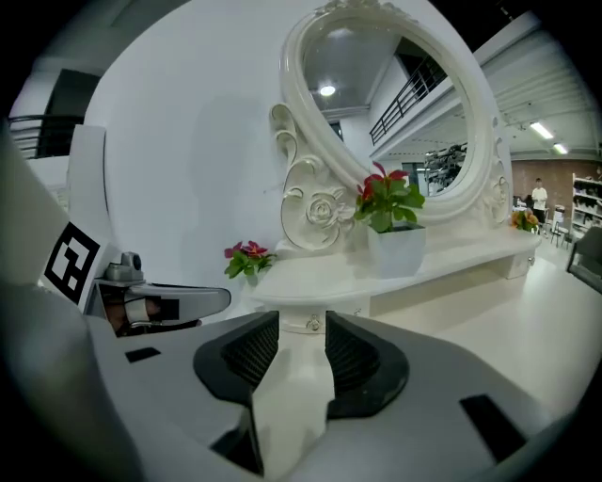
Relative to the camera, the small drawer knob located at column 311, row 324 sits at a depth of 20 cm.
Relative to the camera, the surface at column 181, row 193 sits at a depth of 33 cm.
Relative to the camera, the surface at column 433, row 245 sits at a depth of 24 cm.
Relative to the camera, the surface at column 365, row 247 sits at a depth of 28 cm.
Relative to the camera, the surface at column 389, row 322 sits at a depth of 20 cm.
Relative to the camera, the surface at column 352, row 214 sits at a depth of 26 cm.
